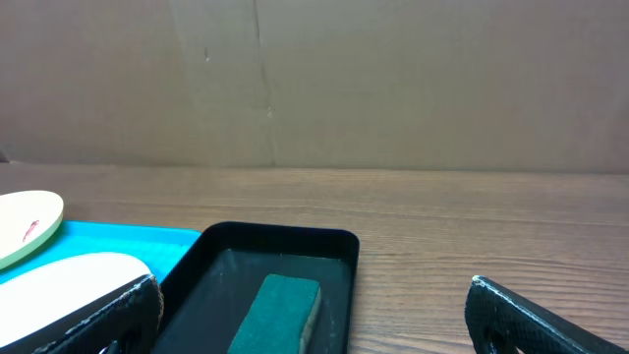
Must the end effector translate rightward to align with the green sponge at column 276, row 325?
no
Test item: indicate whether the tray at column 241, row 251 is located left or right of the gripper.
left
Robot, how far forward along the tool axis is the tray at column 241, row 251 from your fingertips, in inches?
around 10.0 in
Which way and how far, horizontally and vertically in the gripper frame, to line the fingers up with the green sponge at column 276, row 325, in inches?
left by 1.2 in; down by 6.1 in
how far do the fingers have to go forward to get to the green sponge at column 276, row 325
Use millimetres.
around 119 mm
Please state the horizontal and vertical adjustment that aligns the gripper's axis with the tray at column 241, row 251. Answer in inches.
left by 3.6 in; down by 7.2 in
